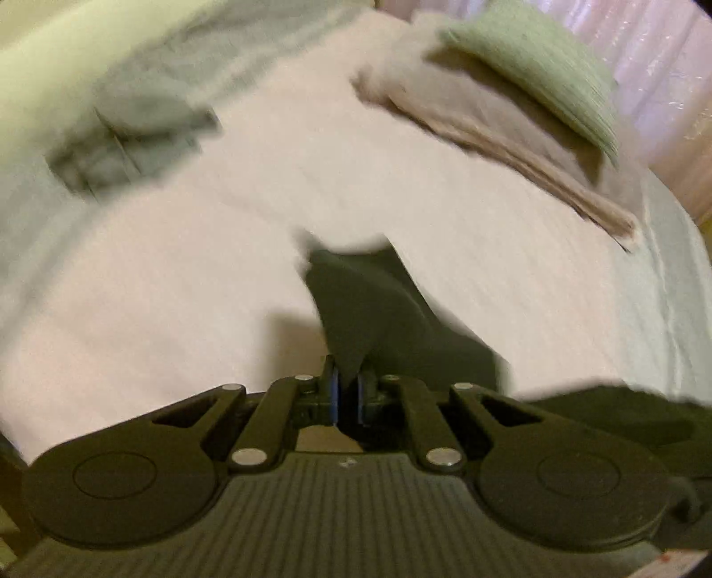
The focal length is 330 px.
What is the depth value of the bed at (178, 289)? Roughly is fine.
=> 14 inches.
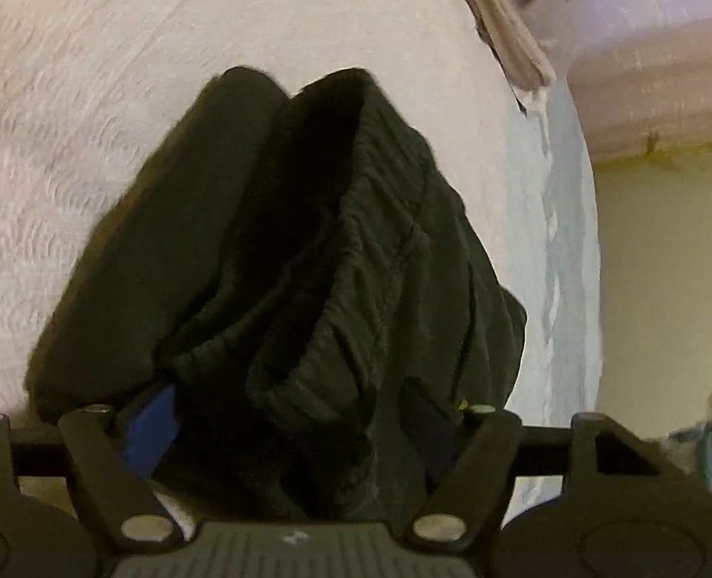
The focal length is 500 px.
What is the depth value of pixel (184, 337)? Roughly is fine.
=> 6 inches.
